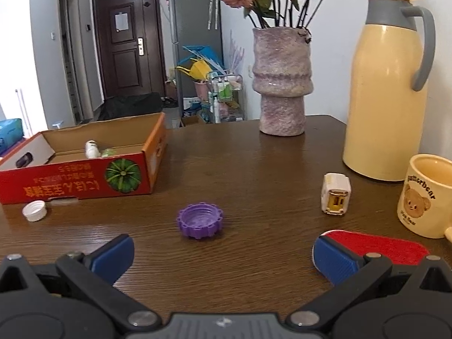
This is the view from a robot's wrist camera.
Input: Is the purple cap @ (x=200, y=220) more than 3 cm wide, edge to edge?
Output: yes
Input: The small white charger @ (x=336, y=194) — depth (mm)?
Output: 327 mm
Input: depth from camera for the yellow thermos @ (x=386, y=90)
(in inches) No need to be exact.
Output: 14 in
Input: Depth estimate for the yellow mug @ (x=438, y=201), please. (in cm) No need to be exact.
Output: 25 cm
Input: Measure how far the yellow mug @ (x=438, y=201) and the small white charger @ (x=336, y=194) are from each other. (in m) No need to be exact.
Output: 0.13 m
